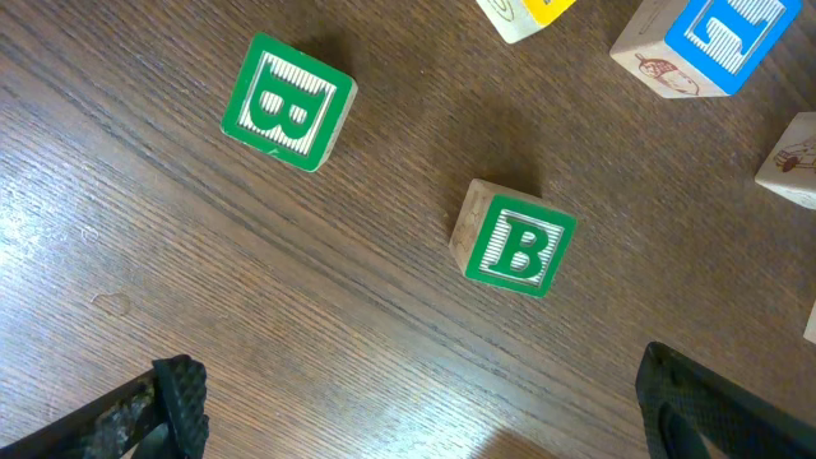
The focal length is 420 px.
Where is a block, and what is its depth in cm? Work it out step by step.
Pixel: (293, 94)
Edge pixels: (238, 81), (341, 128)
Apparent size = √((341 − 238)² + (128 − 81)²) = 113 px
Physical size ≈ 3.1 cm
Distance = focal length × physical size ÷ apparent size = 420 × 3.1 ÷ 113 = 11.5 cm
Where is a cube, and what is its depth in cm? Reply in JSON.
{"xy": [692, 46], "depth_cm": 12.1}
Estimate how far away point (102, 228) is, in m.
0.15
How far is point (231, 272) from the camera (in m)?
0.16
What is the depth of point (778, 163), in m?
0.16
